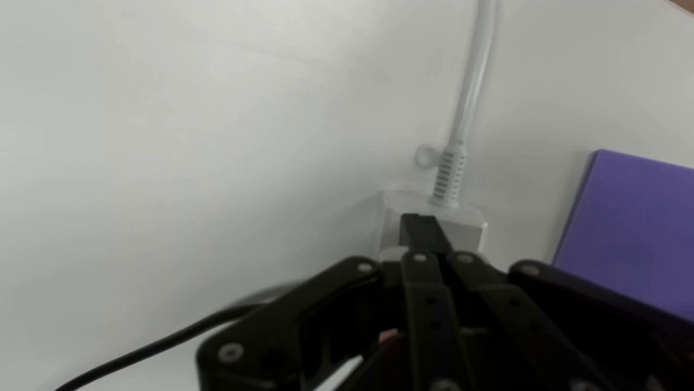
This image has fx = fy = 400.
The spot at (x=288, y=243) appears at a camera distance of 228 mm.
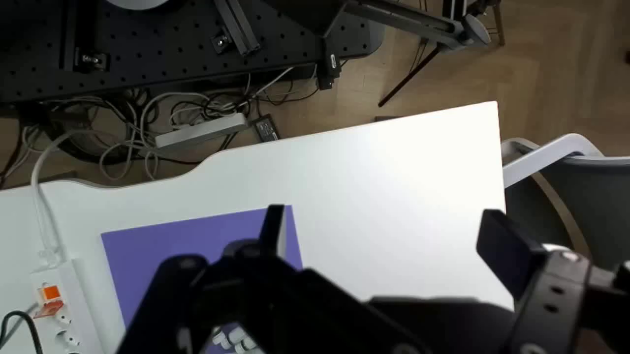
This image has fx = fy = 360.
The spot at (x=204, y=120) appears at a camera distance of 1296 mm.
